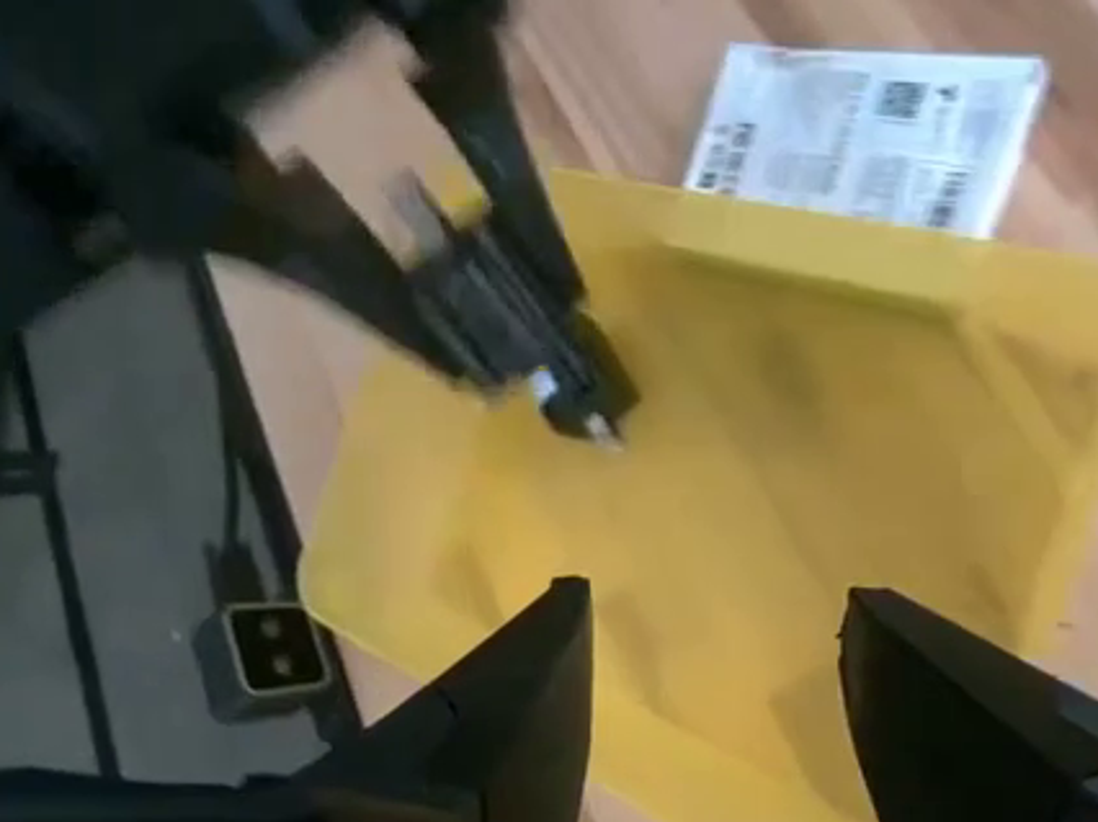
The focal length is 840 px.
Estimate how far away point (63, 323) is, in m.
2.186
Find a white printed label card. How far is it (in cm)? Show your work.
Position in the image: (872, 143)
Edge pixels: (709, 100), (1024, 149)
Apparent span = √((1024 - 709)² + (149 - 100)²) = 319 px
Physical span ≈ 12.0 cm
Distance = focal length × physical span / apparent span = 840 × 12.0 / 319 = 31.6 cm
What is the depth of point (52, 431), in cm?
214.0
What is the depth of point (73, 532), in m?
2.035
